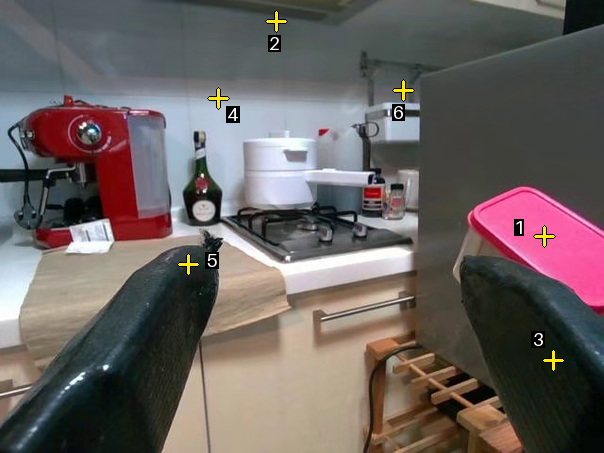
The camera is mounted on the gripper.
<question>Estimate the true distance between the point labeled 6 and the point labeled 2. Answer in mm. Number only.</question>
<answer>466</answer>
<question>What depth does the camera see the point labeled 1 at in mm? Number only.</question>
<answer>235</answer>
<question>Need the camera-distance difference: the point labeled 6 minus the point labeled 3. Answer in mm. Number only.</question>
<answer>1178</answer>
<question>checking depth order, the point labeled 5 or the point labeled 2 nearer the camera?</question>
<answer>point labeled 5</answer>
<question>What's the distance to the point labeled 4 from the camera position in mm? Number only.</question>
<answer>996</answer>
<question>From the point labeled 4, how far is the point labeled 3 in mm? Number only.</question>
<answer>1033</answer>
